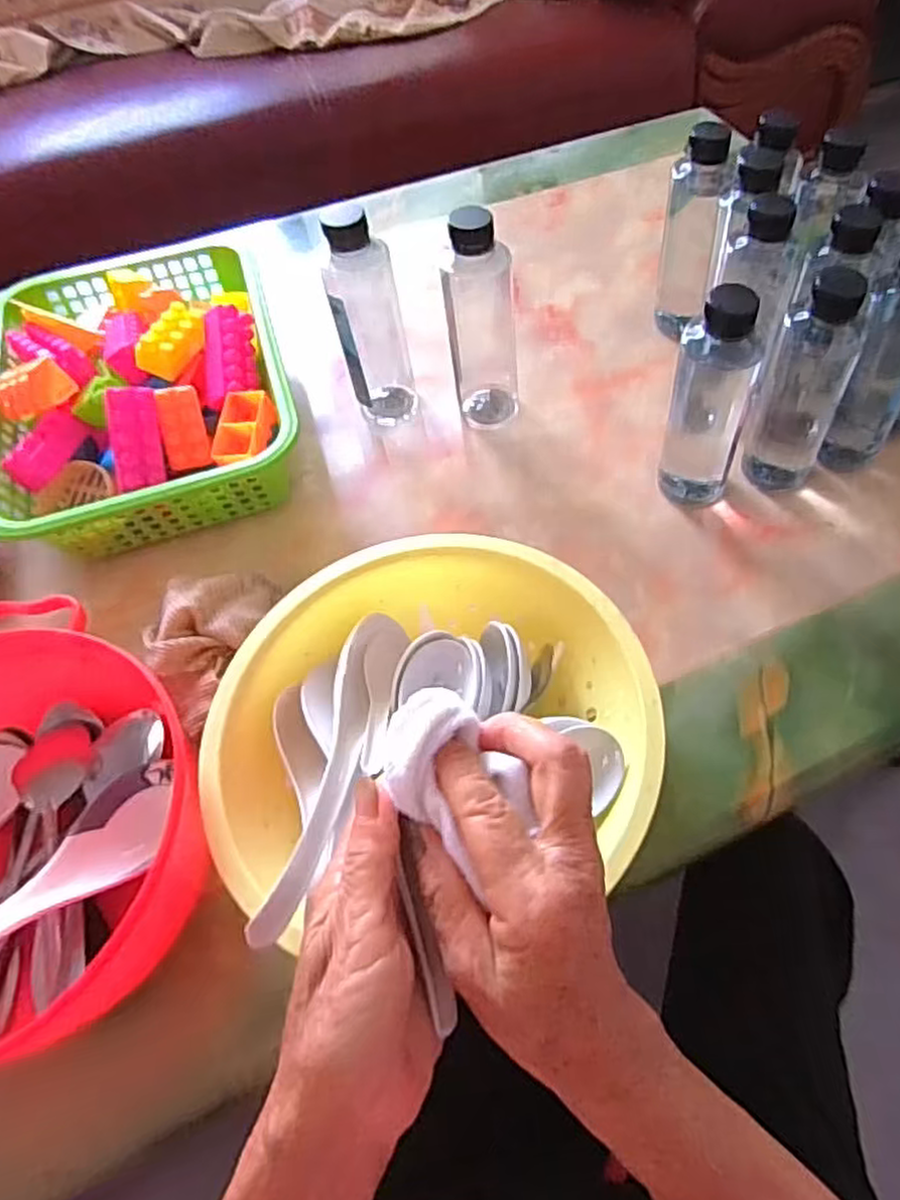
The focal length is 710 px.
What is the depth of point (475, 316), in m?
0.54
